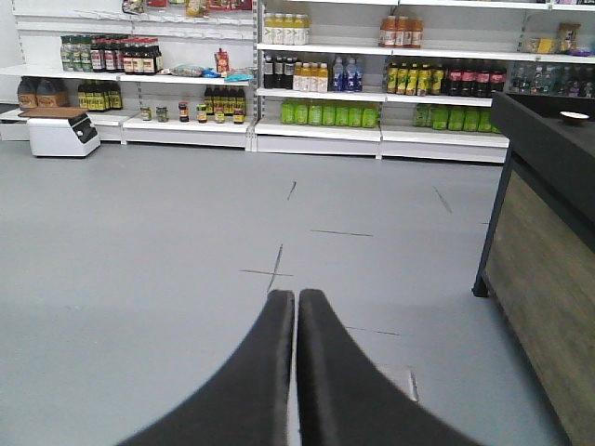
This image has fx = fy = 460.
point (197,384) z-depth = 132.6 cm
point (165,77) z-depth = 325.0 cm
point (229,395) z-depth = 7.1 cm
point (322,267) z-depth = 192.4 cm
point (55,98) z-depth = 347.1 cm
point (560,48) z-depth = 313.8 cm
